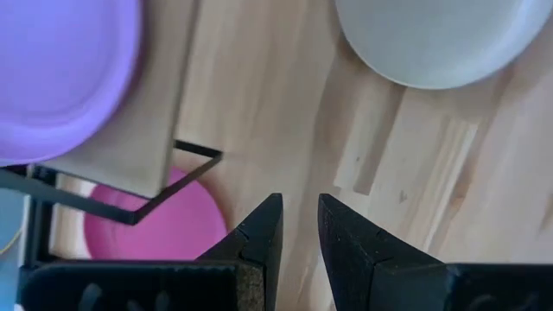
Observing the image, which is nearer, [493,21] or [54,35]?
[54,35]

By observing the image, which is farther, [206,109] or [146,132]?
[206,109]

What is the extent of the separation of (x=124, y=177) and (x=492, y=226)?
0.389 m

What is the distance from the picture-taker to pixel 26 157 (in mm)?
191

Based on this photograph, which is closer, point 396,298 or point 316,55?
point 396,298

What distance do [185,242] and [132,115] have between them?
22.6 cm

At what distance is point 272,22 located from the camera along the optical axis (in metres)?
0.317

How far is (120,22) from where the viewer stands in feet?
0.584

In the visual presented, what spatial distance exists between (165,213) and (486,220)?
396mm

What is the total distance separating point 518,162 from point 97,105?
411mm

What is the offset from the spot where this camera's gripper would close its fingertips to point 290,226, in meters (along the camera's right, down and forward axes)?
(0.006, 0.068, 0.245)

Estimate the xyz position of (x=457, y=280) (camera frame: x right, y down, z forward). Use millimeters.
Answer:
(23, 16, 36)

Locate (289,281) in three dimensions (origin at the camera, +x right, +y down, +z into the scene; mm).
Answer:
(15, 162, 367)

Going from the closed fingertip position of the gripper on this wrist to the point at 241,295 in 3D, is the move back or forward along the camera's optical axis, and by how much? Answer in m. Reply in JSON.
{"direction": "back", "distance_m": 0.074}

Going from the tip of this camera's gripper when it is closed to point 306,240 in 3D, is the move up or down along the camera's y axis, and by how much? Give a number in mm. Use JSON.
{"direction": "down", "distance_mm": 86}

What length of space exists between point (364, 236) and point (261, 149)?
0.278 metres

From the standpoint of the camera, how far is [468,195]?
0.321 metres

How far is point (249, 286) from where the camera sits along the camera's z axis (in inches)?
1.36

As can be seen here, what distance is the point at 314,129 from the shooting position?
0.331 metres

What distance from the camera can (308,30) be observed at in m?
0.314

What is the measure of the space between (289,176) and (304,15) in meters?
0.185

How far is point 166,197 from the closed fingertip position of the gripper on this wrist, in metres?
0.148

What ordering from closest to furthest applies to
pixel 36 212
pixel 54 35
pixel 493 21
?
pixel 54 35
pixel 493 21
pixel 36 212

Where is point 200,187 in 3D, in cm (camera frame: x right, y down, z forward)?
(-9.8, 3.7, 35.3)

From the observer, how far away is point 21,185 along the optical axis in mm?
184

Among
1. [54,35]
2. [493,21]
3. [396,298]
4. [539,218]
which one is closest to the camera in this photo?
[396,298]

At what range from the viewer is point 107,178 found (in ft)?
0.684
